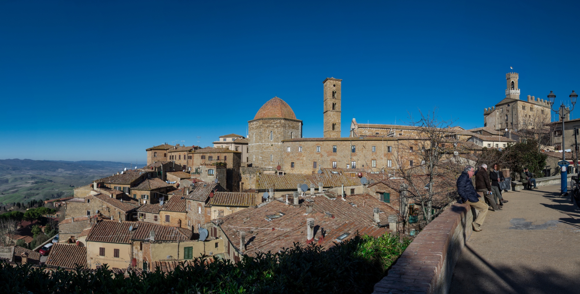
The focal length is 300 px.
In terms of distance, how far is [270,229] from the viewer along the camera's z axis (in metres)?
13.9

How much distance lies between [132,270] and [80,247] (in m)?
31.9

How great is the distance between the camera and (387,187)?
880 inches

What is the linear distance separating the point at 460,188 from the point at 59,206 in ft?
233

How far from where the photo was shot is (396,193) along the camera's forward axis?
857 inches

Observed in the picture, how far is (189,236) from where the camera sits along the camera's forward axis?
2619cm

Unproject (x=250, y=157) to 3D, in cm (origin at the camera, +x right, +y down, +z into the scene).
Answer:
(-667, 169, 5128)

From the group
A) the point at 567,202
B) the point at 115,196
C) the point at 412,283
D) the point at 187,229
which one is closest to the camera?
the point at 412,283

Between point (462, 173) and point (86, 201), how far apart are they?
4251cm

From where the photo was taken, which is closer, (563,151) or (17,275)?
(17,275)

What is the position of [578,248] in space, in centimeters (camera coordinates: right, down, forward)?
(536, 189, 564)

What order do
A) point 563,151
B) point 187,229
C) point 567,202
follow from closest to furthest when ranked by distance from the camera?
point 567,202 → point 563,151 → point 187,229

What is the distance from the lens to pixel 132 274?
145 inches

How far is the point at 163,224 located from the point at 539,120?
270 ft

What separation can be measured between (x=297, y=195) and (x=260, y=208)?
246cm

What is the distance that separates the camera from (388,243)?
5.57 m

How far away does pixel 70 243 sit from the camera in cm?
3161

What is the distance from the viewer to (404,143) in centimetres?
4128

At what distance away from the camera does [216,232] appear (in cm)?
2062

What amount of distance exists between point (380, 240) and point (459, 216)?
82.9 inches

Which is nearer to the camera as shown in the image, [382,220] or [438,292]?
[438,292]

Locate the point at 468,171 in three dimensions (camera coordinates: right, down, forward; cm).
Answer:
(456, 64, 779)
